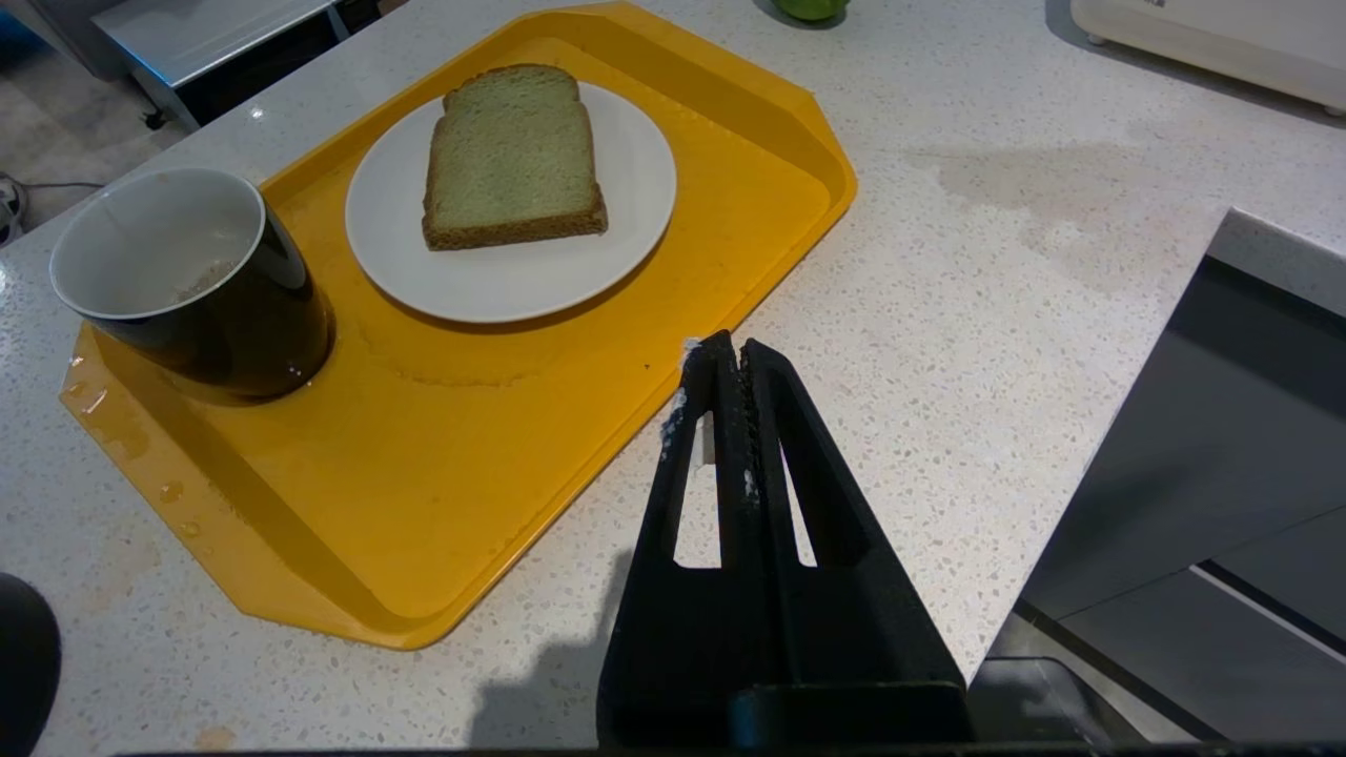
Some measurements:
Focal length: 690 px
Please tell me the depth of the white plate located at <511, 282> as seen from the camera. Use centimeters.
39.9 cm, roughly.
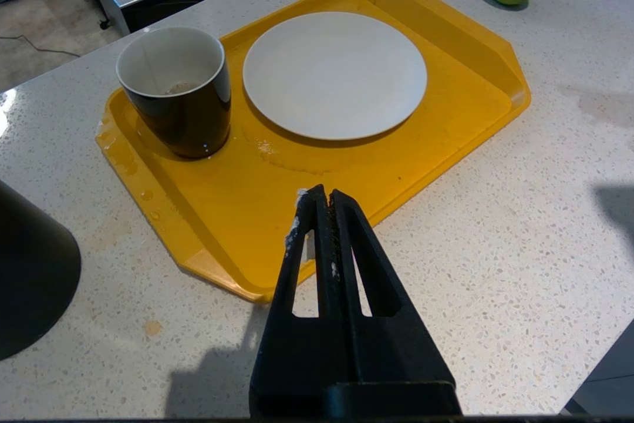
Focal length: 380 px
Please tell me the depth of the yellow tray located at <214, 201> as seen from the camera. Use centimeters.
36.5 cm, roughly.
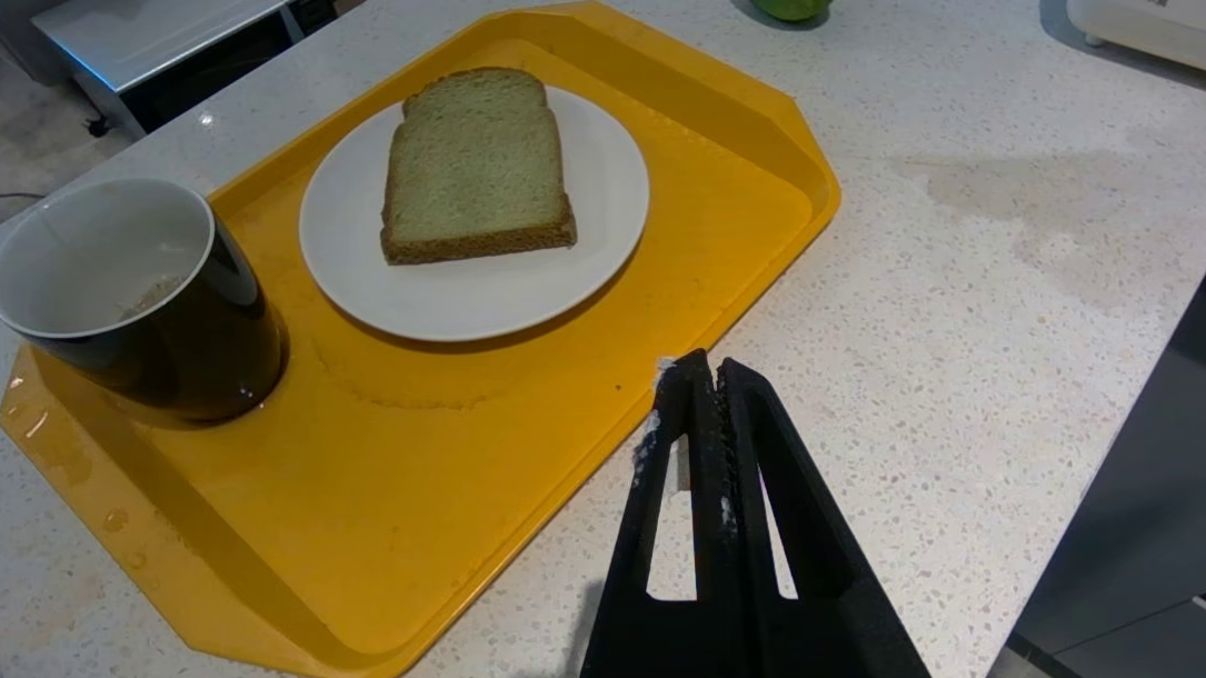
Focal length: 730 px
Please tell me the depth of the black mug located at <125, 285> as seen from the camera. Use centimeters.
34.7 cm, roughly.
